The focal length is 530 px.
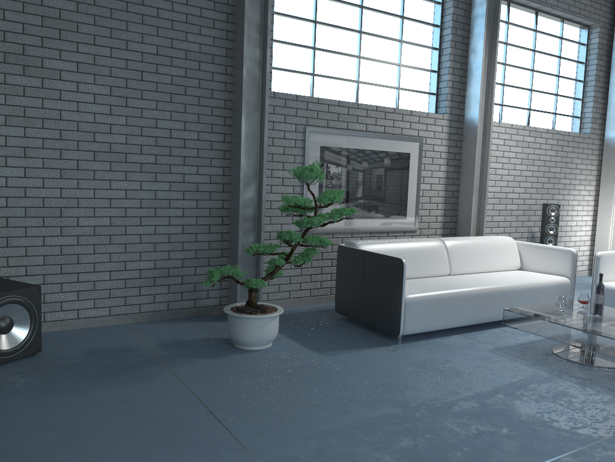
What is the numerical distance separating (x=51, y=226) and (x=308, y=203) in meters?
1.95

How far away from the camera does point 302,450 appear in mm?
2420

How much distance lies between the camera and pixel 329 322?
15.1ft

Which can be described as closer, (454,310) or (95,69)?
(95,69)

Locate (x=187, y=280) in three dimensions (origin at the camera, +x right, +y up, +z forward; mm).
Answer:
(-1033, -420, 4569)

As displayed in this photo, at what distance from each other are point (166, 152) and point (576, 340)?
11.2 feet

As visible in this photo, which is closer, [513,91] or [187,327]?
[187,327]

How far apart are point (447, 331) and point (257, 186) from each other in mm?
2029

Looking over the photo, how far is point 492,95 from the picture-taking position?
589 cm

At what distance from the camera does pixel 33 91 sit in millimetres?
3825

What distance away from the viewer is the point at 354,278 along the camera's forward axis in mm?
4516

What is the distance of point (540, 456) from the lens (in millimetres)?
2452

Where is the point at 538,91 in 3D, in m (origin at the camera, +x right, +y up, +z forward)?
(3.04, 1.84, 7.02)

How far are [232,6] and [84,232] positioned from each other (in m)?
2.24

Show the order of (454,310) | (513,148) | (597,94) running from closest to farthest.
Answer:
(454,310) → (513,148) → (597,94)

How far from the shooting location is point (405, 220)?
578 cm

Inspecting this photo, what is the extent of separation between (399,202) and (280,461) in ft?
12.4

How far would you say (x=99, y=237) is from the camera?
4.16 m

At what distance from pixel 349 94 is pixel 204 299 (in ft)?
8.33

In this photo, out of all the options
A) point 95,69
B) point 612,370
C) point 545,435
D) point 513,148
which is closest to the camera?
point 545,435

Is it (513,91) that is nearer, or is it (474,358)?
(474,358)

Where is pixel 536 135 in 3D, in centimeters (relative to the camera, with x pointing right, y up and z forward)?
(292, 122, 680)

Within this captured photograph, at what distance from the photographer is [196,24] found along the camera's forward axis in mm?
4388
